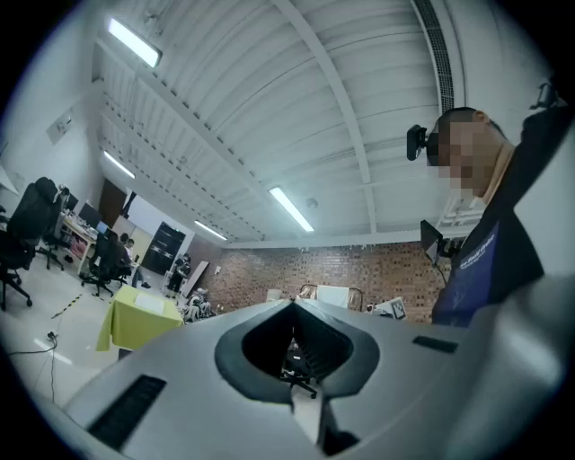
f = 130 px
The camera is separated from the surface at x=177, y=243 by 7.80 meters.
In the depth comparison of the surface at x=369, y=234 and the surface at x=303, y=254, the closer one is the surface at x=369, y=234.
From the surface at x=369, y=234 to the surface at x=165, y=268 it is 11.02 meters.
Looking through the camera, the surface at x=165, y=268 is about 6.94 meters away.
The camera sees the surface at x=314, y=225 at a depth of 3.20 meters.
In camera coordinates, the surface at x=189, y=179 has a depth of 2.61 meters.
